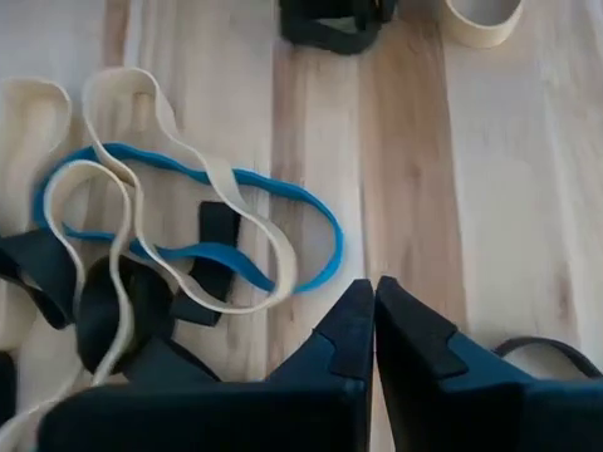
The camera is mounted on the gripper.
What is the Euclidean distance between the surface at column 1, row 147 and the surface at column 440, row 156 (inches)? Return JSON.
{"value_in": 9.1}
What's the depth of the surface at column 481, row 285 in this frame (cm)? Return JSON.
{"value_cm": 16.8}
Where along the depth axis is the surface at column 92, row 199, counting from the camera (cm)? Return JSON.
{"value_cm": 21.6}
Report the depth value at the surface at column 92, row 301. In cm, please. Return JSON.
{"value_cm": 18.2}
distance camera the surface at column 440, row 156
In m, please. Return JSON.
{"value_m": 0.184}
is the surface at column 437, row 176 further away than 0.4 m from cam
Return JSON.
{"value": false}
